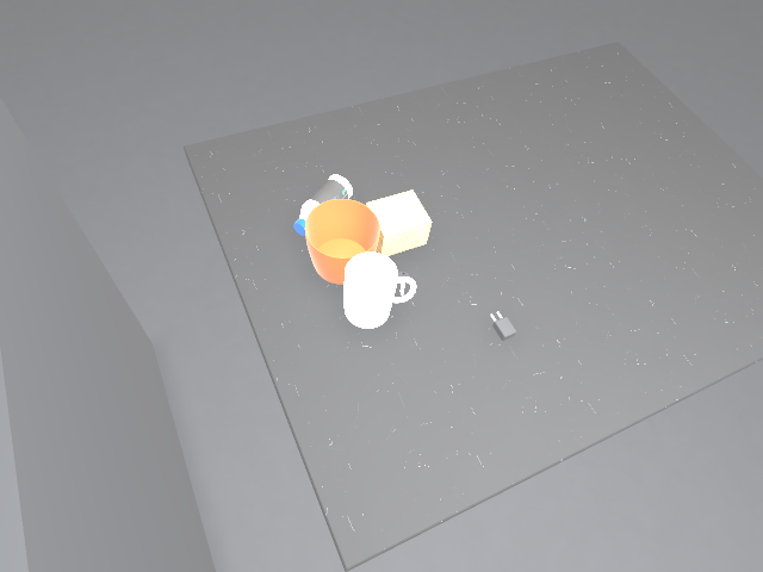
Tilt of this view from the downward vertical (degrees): 32
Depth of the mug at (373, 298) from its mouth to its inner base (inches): 4.1
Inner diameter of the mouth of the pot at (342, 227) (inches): 4.7
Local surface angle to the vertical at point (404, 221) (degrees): 90
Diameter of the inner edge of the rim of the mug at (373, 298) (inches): 3.1
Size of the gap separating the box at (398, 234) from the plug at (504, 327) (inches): 7.1
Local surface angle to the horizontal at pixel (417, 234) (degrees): 90
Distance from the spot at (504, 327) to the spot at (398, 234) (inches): 9.3
